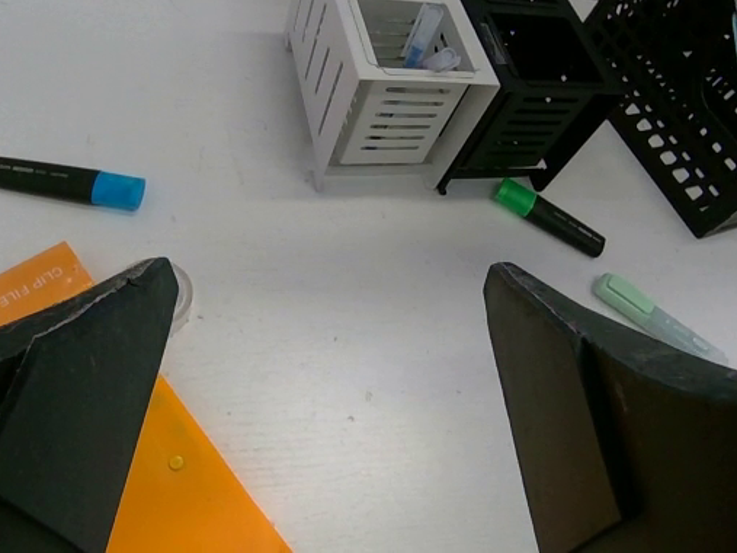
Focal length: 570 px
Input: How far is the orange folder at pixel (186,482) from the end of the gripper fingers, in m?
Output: 0.244 metres.
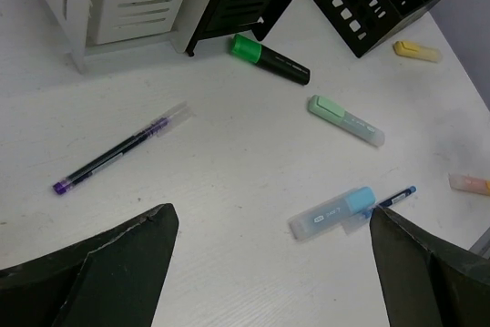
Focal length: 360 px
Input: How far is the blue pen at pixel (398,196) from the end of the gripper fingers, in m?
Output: 0.358 metres.
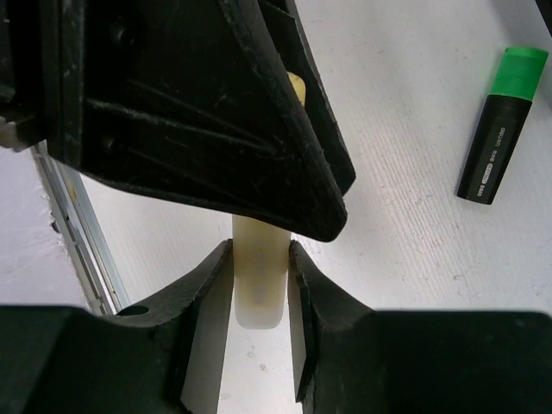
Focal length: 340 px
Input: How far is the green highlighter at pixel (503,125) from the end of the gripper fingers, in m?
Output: 0.191 metres.
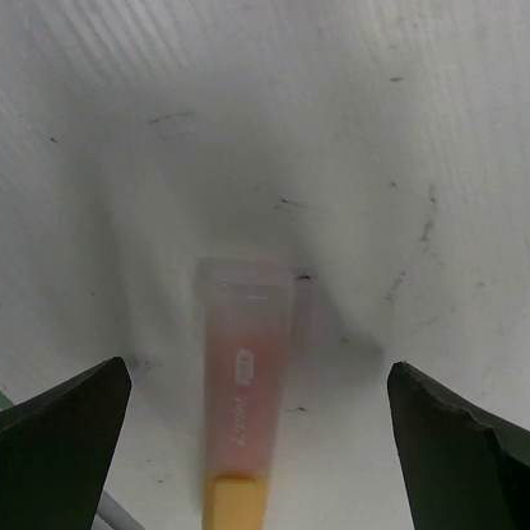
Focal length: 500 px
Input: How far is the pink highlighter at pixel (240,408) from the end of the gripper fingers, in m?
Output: 0.013 metres.
